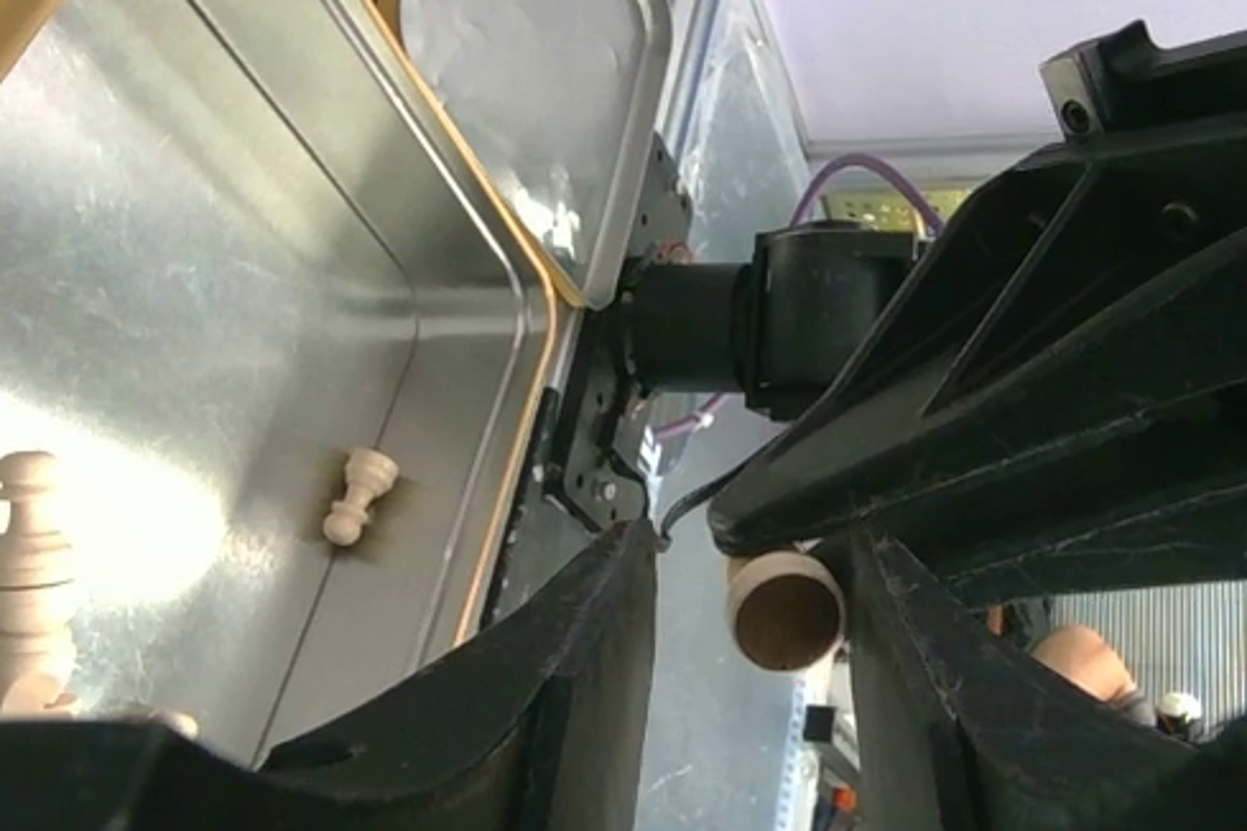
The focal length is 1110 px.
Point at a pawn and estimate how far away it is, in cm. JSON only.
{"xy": [371, 470], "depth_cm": 33.1}
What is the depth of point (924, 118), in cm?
83.5
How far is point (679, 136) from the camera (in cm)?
60.3
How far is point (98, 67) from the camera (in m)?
0.254
